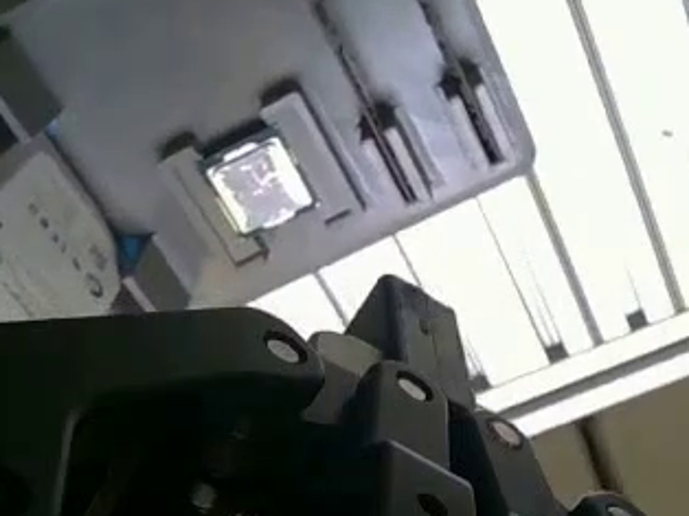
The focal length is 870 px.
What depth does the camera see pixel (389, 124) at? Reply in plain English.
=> Depth: 34.4 centimeters.
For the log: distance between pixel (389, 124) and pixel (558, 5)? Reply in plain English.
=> Just about 7.8 centimeters.
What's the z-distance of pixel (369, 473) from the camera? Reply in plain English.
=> 9.1 centimeters from the camera.
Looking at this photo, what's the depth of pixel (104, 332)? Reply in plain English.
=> Estimated at 9.7 centimeters.
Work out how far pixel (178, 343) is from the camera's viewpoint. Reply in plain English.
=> About 10.2 centimeters from the camera.
